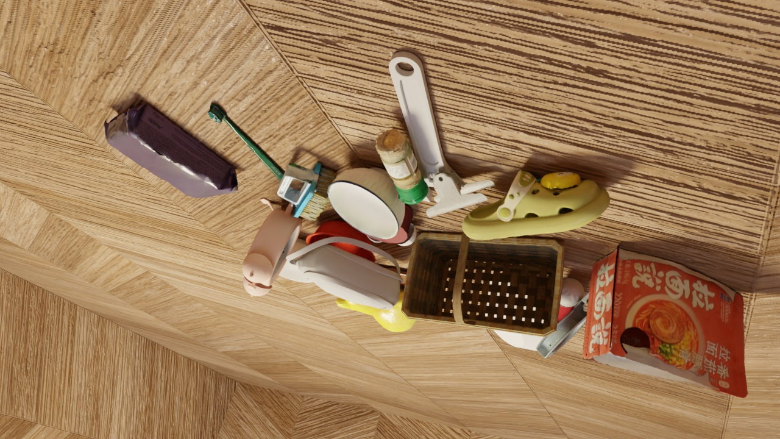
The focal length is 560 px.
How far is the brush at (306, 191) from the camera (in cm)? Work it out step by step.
Edges: (318, 162), (302, 218)
Real span parallel to the image plane: about 9.3 cm
Span in the image = sqrt((318 - 302)^2 + (218 - 162)^2) = 58 px
Depth = focal length * real span / span in the image = 560 * 9.3 / 58 = 89.8 cm
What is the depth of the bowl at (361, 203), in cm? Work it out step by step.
Edges: (331, 204), (405, 204)
Real span parallel to the image plane: about 10.7 cm
Span in the image = 405 - 331 = 74 px
Depth = focal length * real span / span in the image = 560 * 10.7 / 74 = 81.0 cm
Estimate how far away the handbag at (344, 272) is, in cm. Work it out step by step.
Edges: (290, 254), (395, 304)
Real span parallel to the image plane: about 21.4 cm
Span in the image = sqrt((395 - 290)^2 + (304 - 254)^2) = 116 px
Depth = focal length * real span / span in the image = 560 * 21.4 / 116 = 103.3 cm
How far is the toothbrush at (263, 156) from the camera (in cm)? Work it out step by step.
Edges: (210, 106), (282, 178)
Real span parallel to the image plane: about 15.3 cm
Span in the image = sqrt((282 - 210)^2 + (178 - 106)^2) = 102 px
Depth = focal length * real span / span in the image = 560 * 15.3 / 102 = 84.0 cm
